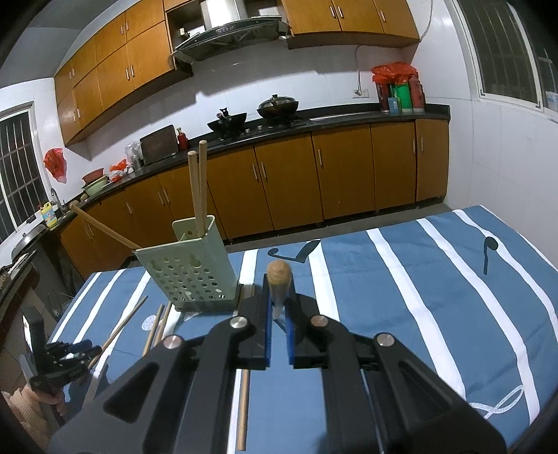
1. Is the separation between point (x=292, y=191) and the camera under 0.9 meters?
No
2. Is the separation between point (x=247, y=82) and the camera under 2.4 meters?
Yes
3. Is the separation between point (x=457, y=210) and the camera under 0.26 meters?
No
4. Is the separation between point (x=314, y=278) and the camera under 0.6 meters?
Yes
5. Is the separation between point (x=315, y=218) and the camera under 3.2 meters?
Yes
